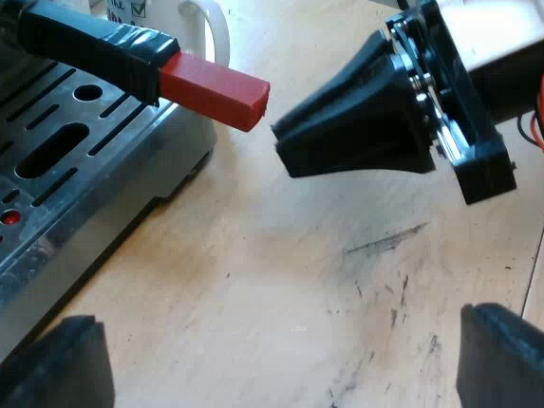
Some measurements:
The Euclidean distance from the espresso machine at x=44, y=192 to the wooden table at x=272, y=277 measures 5.7 inches.
The distance from point x=328, y=27 to point x=323, y=286 is 12.7 inches.
The distance between the lens and the wooden table at x=272, y=277 is 14.5 inches.
The 3D distance between point x=283, y=146 and point x=284, y=81 comes to 10.0 inches.
